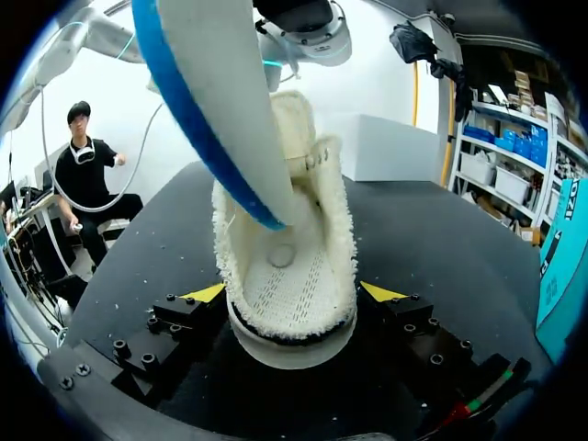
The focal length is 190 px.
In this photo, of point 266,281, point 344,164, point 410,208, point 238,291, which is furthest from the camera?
point 344,164

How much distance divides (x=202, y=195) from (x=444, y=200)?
0.472 metres

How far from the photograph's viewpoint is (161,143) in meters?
1.129

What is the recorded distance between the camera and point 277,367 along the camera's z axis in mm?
80

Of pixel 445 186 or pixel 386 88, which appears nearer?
pixel 386 88

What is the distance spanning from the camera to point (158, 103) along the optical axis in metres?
0.957

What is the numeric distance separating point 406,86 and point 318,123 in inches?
58.81

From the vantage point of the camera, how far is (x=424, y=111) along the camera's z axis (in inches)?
54.24

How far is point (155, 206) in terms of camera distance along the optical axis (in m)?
0.264

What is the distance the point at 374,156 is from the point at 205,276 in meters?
0.378

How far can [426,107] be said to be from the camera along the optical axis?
1351mm

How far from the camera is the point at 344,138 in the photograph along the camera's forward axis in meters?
0.392

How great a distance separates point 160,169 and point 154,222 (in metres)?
1.394

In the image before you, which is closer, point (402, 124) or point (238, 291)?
point (238, 291)

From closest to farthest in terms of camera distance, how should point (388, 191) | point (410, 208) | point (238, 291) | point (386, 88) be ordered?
point (238, 291), point (410, 208), point (388, 191), point (386, 88)

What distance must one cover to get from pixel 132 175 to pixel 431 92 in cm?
285.9

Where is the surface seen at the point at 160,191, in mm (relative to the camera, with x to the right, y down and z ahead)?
(-278, -56, 328)

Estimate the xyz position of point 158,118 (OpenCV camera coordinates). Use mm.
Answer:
(-1006, -740, 1021)

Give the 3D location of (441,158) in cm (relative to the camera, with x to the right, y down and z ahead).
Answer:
(160.1, -65.9, 161.0)

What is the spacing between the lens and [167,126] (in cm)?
107.7

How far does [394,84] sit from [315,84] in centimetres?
73.0

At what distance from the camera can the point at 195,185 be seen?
0.356 meters

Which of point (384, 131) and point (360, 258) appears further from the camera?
point (384, 131)
